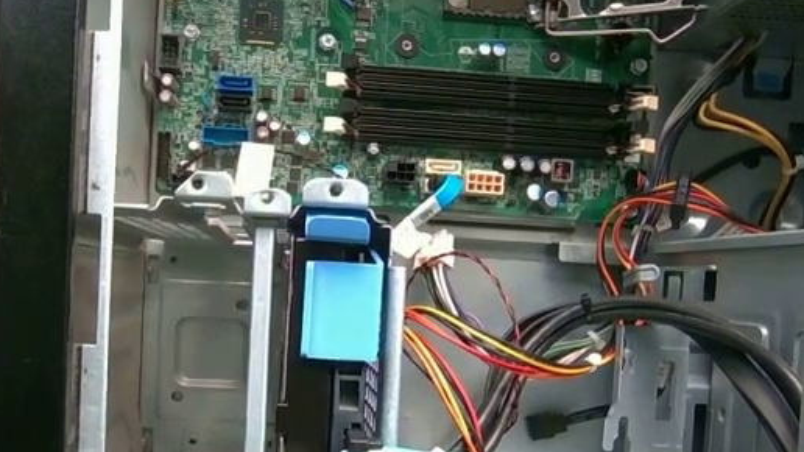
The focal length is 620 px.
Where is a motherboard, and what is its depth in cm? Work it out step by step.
Position in the image: (374, 49)
Edge pixels: (159, 39), (647, 80)
Size in pixels = √((647 − 159)² + (80 − 39)²) = 490 px
Actual size ≈ 24.5 cm
Distance = focal length × actual size ÷ size in pixels = 620 × 24.5 ÷ 490 = 31.0 cm
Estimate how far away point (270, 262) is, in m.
0.166
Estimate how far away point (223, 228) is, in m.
0.225
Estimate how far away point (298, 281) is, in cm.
16.7
